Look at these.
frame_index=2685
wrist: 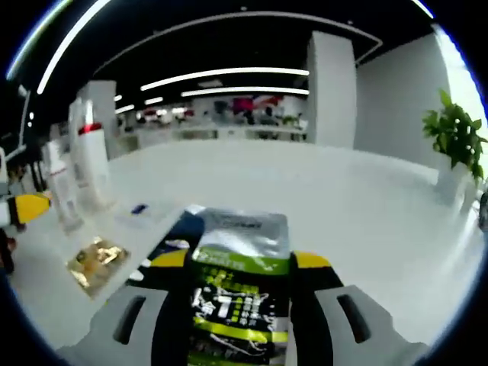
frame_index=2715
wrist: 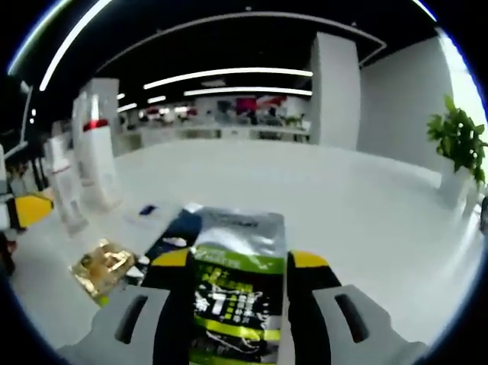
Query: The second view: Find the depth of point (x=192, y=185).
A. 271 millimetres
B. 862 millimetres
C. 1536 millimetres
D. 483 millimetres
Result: A.
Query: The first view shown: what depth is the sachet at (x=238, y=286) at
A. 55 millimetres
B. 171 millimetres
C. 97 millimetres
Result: C.
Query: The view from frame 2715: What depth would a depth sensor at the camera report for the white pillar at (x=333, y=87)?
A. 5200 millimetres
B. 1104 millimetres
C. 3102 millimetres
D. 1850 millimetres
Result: D.
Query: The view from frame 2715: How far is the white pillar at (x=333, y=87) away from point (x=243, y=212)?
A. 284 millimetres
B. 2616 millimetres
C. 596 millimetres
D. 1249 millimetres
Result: B.
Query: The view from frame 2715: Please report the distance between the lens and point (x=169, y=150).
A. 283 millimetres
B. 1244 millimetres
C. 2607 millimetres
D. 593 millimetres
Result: D.
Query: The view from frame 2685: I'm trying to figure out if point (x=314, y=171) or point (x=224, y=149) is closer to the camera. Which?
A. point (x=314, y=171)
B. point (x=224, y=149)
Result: A.
